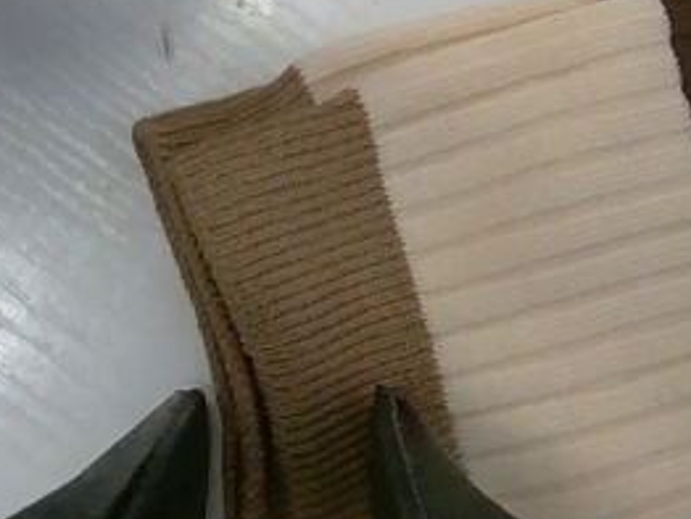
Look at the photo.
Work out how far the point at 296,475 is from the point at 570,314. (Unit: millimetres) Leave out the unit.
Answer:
47
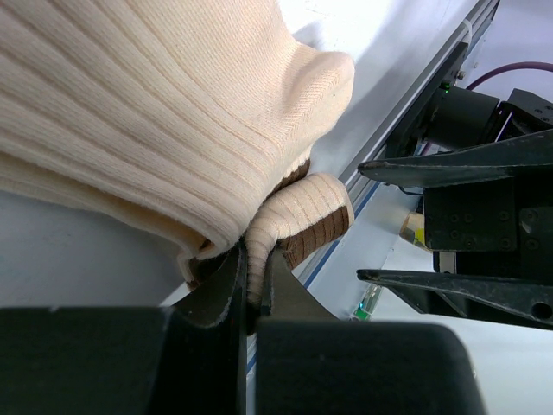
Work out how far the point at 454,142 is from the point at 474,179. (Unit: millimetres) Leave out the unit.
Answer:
196
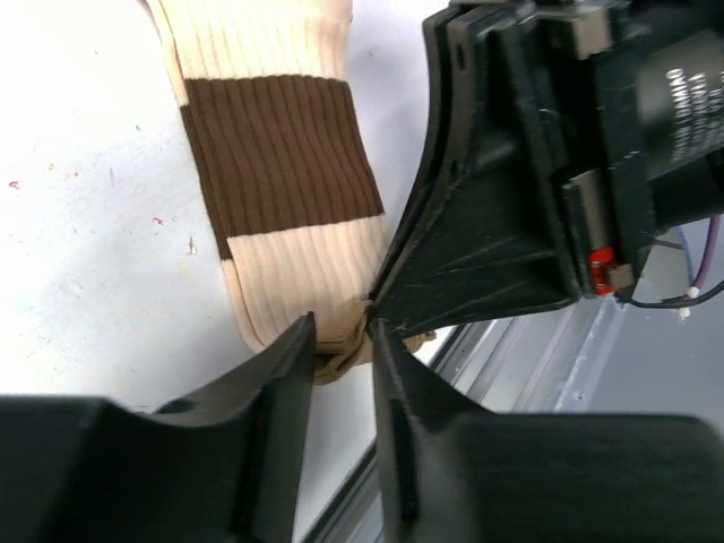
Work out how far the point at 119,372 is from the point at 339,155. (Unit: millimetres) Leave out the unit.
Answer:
129
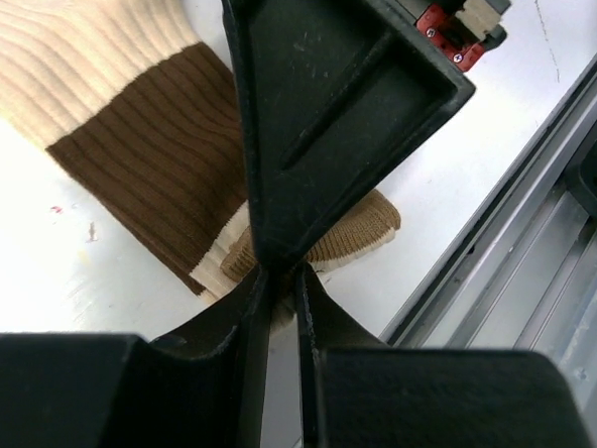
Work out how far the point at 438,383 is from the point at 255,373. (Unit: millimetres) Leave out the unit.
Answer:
79
